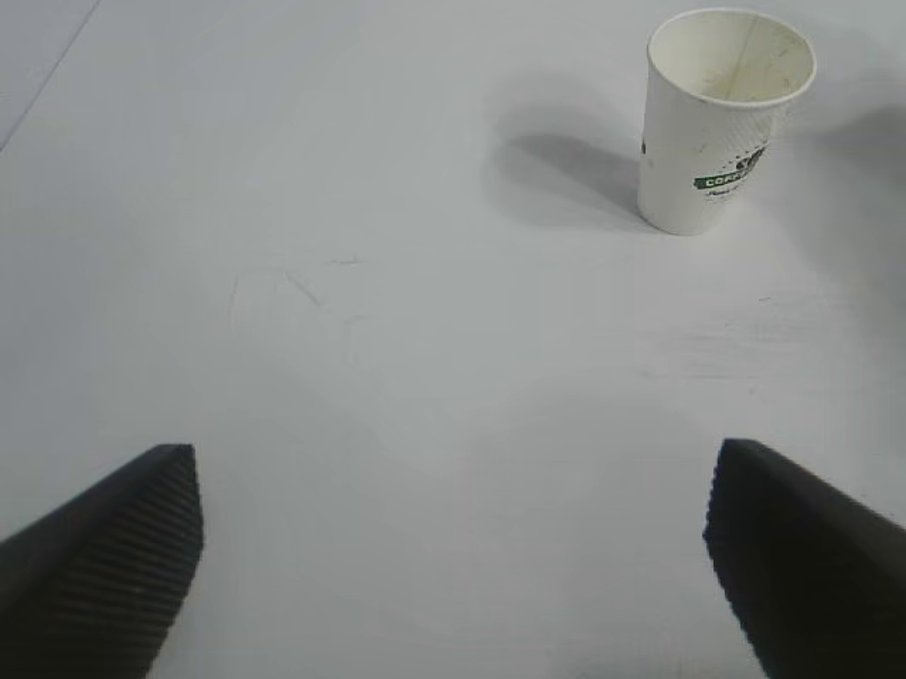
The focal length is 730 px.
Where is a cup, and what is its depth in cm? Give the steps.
Location: (728, 70)
Edges: (648, 77), (764, 153)
Apparent size = sqrt((764 - 648)^2 + (153 - 77)^2) = 139 px
True size: about 7.3 cm
Depth = focal length * true size / apparent size = 730 * 7.3 / 139 = 38.3 cm
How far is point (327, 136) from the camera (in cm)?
49.2
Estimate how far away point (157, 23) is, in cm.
56.2
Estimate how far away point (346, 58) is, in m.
0.537
